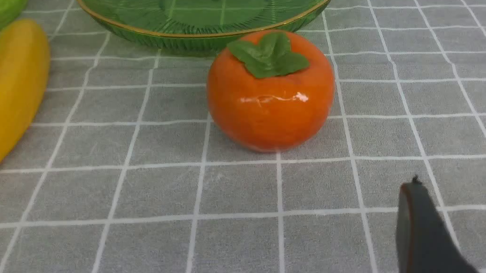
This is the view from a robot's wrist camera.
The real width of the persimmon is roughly 7.8 cm.
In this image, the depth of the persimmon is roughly 24.2 cm.
